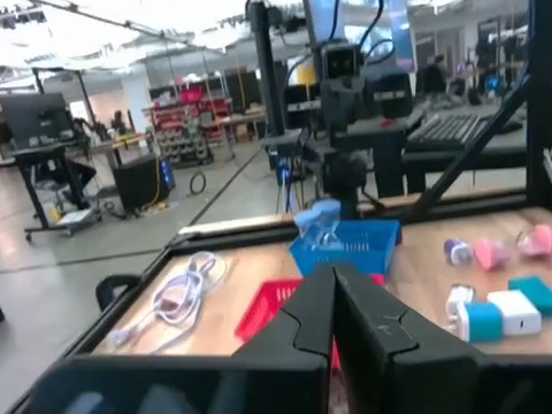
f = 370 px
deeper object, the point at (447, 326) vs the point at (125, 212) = the point at (125, 212)
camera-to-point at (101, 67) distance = 4.79 m
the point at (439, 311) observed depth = 0.43 m
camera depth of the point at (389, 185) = 1.02 m
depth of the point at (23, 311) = 2.55 m
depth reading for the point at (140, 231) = 3.70 m
